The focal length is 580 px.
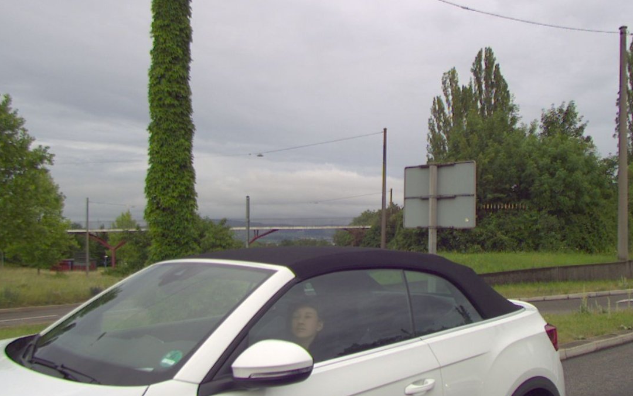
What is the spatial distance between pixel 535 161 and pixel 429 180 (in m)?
20.2

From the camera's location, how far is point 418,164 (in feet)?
48.0

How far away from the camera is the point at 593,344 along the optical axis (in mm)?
8983

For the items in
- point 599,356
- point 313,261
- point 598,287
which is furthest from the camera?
point 598,287

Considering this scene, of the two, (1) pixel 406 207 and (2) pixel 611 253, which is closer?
(1) pixel 406 207

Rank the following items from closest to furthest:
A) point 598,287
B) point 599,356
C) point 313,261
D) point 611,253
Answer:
point 313,261 → point 599,356 → point 598,287 → point 611,253

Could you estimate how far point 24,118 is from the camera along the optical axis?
30618mm

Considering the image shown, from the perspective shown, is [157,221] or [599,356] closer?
[599,356]

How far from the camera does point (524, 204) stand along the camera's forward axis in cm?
3284

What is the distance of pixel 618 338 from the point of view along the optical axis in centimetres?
968

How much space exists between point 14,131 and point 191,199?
807 inches

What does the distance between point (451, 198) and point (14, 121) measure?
82.7ft

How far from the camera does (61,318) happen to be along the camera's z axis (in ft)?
9.87

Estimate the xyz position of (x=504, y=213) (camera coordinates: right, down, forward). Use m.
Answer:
(10.75, 0.89, 33.15)

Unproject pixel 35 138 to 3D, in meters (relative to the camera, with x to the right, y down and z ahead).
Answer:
(-15.65, -3.14, 33.13)

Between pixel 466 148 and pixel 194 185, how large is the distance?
76.9 ft

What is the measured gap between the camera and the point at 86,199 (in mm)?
76411

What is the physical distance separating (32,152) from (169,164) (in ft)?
65.6

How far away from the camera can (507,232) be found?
32.6 meters

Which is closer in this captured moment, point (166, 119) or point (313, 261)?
point (313, 261)

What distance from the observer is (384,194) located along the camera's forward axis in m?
42.8

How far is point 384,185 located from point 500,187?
10.7m

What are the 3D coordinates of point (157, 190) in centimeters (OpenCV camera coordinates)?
(-385, -14, 1427)
